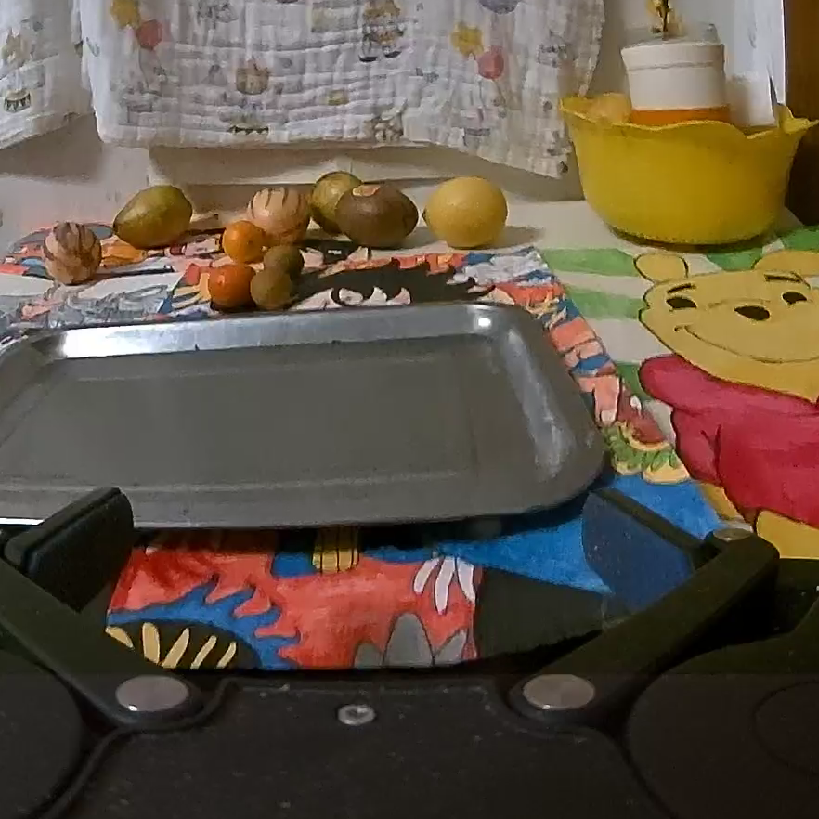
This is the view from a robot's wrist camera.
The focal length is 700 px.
I want to know how far the yellow bowl at pixel (686, 182) is from the patterned cloth at pixel (449, 593). Answer in inches.
Answer: 14.3
Give me the depth of the kiwi at pixel (377, 216). Answer in inches.
Answer: 21.0
Estimate how far from the lens the patterned cloth at pixel (449, 593) is. Answer in inches.
Answer: 7.8
what is distance between the kiwi at pixel (377, 216) and the grey metal tray at pixel (372, 413)
Answer in inches.
Answer: 10.1
What's the distance to the yellow bowl from the camera position (inches)?
Answer: 17.3
How far should the jaws open to grab the kiwi at pixel (377, 216) (inches)?
Answer: 2.6
